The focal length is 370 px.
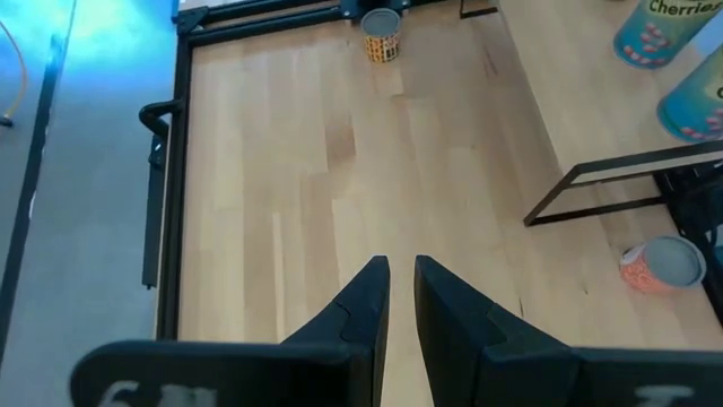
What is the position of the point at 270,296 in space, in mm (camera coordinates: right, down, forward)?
(-135, 128, 525)

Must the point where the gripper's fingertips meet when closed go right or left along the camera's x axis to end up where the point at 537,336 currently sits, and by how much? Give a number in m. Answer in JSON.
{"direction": "right", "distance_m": 0.019}

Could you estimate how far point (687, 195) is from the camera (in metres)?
0.480

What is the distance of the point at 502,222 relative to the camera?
0.526m

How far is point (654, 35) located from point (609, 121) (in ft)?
0.312

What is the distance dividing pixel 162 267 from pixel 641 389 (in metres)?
0.608

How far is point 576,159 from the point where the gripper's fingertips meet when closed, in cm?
36.4

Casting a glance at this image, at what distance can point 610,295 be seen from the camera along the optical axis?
18.75 inches

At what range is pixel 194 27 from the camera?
70.7cm

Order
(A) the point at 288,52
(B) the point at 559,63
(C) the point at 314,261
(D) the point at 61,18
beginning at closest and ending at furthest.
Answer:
(B) the point at 559,63 < (C) the point at 314,261 < (A) the point at 288,52 < (D) the point at 61,18

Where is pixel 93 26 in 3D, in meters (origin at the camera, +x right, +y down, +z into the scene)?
(-1.550, -1.034, 2.063)

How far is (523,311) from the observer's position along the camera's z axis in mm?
482

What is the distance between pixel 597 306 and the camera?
47.3 centimetres

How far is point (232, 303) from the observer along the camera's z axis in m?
0.527

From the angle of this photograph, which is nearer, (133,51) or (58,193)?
(58,193)

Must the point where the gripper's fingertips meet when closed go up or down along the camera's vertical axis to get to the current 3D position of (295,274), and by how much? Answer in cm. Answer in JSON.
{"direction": "down", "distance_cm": 7.7}

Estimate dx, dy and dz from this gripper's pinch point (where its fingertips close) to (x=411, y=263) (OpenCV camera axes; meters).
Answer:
(0.056, 0.061, 0.411)

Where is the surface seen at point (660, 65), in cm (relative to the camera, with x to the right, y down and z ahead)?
(33.7, -16.3, 41.2)

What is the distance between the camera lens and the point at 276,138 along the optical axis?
617 mm

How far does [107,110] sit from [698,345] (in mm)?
2299

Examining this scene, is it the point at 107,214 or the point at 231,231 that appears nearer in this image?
the point at 231,231

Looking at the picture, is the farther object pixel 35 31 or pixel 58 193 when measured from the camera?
pixel 35 31

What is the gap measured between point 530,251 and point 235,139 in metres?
0.500

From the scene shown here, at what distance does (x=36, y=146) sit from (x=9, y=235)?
0.462 m

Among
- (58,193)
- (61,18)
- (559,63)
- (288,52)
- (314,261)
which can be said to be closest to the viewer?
(559,63)

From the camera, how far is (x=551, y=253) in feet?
1.649

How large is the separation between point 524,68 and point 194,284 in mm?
539
